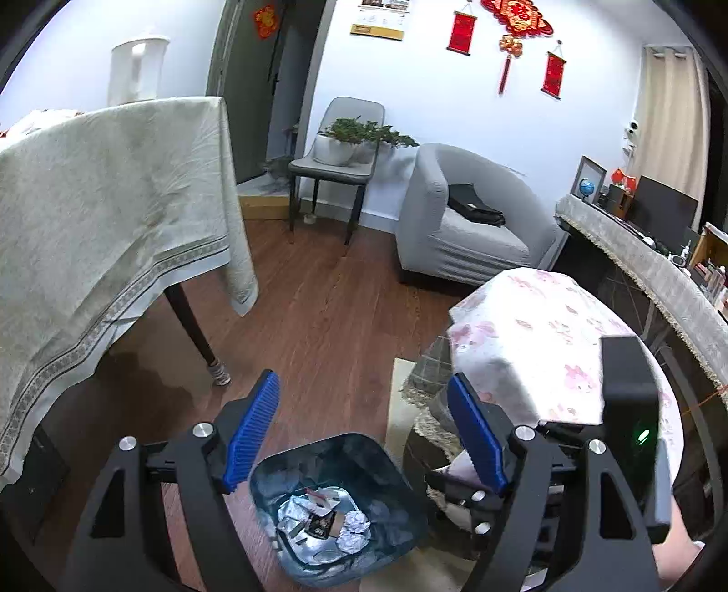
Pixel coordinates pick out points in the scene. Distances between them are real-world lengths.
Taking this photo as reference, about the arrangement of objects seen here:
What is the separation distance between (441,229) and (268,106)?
225.2 centimetres

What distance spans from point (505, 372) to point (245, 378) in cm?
72.9

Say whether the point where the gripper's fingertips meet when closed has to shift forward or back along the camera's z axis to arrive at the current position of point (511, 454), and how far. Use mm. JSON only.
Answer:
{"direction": "back", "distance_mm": 63}

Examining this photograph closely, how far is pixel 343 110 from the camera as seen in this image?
1.355 metres

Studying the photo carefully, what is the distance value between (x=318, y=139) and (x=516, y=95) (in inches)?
48.38

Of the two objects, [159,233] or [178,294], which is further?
[178,294]

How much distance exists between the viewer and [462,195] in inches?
52.97

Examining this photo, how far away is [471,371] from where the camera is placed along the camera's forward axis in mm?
301

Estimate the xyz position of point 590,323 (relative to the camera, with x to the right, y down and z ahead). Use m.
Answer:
(0.416, 0.039, 0.381)

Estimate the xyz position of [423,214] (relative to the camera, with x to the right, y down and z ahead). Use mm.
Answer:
(253, -352, 1077)

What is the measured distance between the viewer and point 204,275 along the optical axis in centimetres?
110.4

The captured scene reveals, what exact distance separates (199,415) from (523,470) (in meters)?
0.802

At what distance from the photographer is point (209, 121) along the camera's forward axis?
0.305m

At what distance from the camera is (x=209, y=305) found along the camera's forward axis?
97.1 centimetres

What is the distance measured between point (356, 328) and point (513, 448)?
0.972 m

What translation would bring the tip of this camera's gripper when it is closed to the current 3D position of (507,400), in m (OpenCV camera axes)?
(0.155, 0.071, 0.124)

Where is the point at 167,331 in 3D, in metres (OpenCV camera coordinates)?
(-0.690, 0.105, 0.820)

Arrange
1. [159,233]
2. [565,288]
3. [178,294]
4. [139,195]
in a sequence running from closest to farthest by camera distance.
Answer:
[139,195] < [159,233] < [565,288] < [178,294]

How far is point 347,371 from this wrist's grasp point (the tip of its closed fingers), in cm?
76.8

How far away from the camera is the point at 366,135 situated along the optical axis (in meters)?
1.271

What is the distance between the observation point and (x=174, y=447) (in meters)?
0.061

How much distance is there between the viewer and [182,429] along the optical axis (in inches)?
22.89

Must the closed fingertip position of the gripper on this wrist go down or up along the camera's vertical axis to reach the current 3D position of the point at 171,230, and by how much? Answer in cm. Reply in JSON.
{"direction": "up", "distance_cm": 13.8}

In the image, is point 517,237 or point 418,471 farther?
point 517,237

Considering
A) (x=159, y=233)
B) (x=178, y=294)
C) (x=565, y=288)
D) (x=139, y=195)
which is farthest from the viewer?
(x=178, y=294)

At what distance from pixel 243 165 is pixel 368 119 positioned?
1438 millimetres

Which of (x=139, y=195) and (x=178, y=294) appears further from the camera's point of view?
(x=178, y=294)
